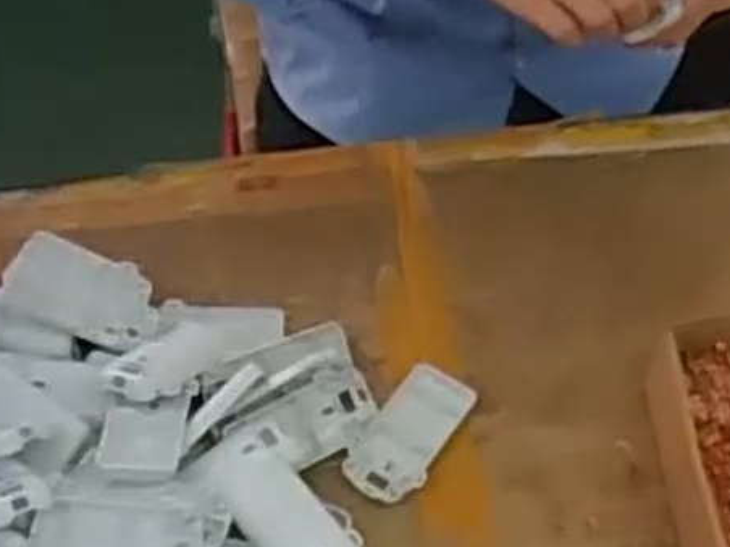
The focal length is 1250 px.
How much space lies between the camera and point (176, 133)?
1876mm

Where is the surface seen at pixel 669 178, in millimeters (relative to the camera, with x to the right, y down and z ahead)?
(220, -68, 903)

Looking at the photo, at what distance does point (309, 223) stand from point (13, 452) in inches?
10.50

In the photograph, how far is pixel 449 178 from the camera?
87.9cm

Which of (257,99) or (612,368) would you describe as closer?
(612,368)

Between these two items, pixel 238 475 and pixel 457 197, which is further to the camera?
pixel 457 197

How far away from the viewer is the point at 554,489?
75.8cm

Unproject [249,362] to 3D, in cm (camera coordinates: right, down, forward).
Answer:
(-7.0, 5.4, 75.8)

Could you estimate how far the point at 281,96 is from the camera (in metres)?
1.091

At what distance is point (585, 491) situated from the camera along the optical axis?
0.759 m

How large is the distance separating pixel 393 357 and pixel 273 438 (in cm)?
11.7

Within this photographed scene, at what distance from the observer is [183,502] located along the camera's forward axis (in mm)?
694

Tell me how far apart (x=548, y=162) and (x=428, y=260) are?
12.5 centimetres

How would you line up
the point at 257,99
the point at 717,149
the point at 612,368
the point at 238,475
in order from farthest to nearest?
the point at 257,99 > the point at 717,149 > the point at 612,368 > the point at 238,475

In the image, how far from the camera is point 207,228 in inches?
33.68

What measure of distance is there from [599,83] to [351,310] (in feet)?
1.245

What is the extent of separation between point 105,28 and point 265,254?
3.634 ft

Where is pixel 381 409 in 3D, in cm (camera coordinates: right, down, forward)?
(1.1, 8.5, 77.5)

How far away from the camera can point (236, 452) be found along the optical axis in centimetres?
71.6

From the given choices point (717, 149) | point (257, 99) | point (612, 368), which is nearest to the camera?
point (612, 368)

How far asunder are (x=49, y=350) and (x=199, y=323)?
9.3cm

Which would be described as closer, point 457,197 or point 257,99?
point 457,197

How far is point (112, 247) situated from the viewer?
837 millimetres
